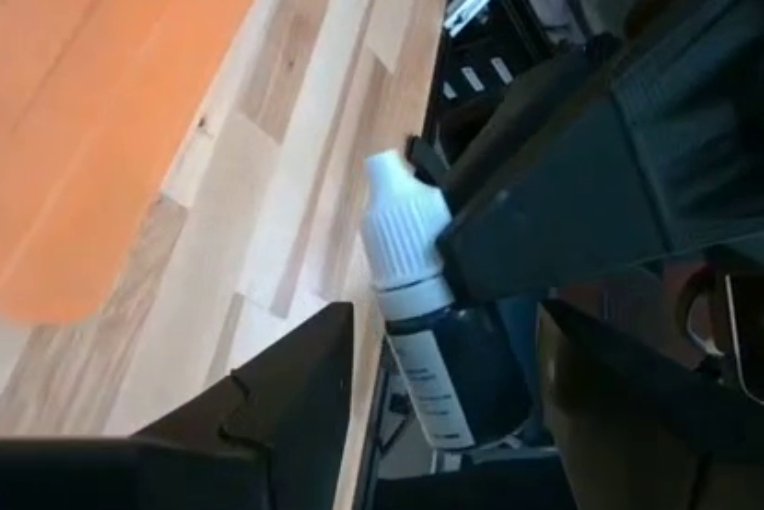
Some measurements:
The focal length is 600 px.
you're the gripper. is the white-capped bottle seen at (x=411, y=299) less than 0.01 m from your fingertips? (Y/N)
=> N
